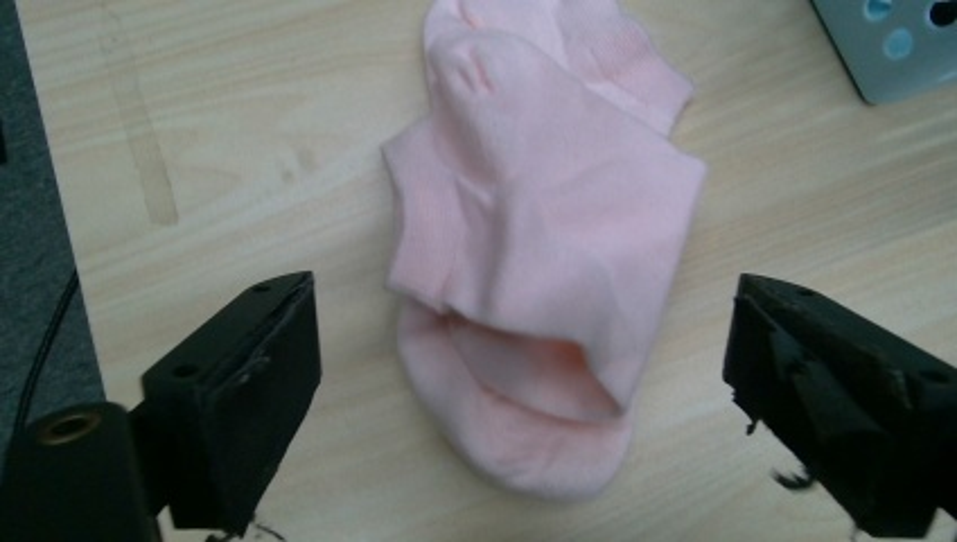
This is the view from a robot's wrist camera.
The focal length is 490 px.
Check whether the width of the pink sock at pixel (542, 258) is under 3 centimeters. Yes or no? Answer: No
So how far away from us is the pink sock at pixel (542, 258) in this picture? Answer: 13.5 centimeters
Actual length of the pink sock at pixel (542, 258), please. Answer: 12.1 centimeters
